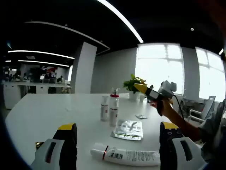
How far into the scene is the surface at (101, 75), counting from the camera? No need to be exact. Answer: 3.6m
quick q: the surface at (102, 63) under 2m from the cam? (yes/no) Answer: no
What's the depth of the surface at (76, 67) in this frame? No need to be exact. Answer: 2.5m
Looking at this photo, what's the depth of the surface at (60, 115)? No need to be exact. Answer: 0.3m
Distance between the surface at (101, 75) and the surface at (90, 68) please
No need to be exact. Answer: 0.8m
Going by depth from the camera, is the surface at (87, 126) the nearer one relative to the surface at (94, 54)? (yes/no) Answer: yes
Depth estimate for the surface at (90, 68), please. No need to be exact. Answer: 2.8m
